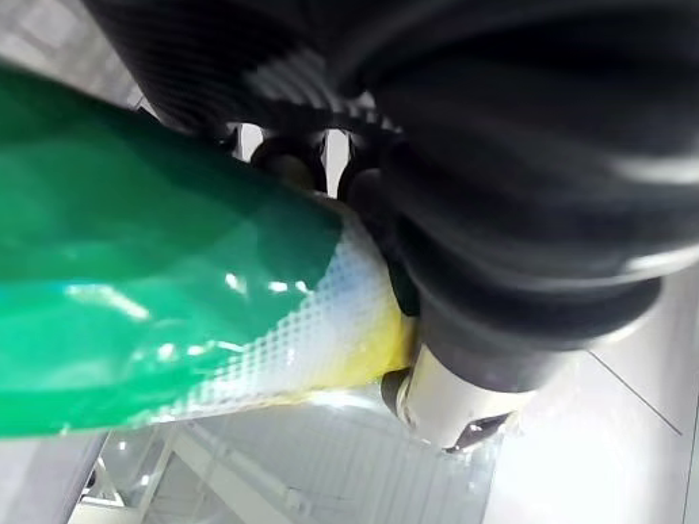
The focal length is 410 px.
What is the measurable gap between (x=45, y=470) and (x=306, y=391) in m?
0.377

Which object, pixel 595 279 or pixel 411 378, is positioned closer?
pixel 595 279

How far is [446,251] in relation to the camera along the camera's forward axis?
0.062 meters

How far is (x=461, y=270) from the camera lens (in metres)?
0.063

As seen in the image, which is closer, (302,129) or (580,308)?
(580,308)

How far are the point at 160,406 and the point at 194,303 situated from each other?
0.014 m

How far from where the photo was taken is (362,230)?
0.081m

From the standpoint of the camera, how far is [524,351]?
7.2 cm

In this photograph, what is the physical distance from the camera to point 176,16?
66 millimetres

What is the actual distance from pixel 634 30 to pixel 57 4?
444 mm

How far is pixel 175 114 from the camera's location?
9.0 centimetres

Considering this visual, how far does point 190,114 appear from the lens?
3.51 inches

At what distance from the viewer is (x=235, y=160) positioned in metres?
0.066

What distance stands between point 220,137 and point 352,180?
3.3 centimetres

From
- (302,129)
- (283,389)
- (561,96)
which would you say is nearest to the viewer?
(561,96)

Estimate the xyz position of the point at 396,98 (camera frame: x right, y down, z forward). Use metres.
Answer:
(0.006, -0.021, 0.055)

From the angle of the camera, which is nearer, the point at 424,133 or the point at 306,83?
the point at 424,133

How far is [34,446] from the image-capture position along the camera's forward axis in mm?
320

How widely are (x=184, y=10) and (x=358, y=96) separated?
29mm

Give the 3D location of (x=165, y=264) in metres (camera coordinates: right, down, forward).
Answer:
(-0.023, 0.000, 0.052)

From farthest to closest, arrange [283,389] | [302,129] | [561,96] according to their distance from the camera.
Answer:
[302,129]
[283,389]
[561,96]

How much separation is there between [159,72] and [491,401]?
0.094 m

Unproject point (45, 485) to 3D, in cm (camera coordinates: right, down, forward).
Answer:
(-24.7, 18.2, 32.3)
